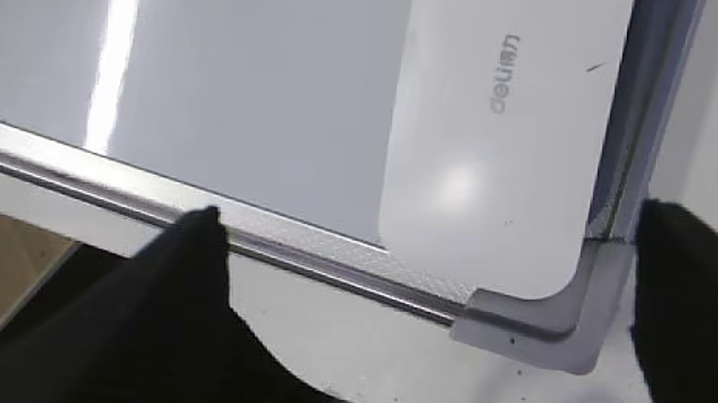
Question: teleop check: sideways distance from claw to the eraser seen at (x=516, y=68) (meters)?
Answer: About 0.028 m right.

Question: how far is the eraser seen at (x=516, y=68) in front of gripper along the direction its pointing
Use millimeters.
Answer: 104 mm along the approach axis.

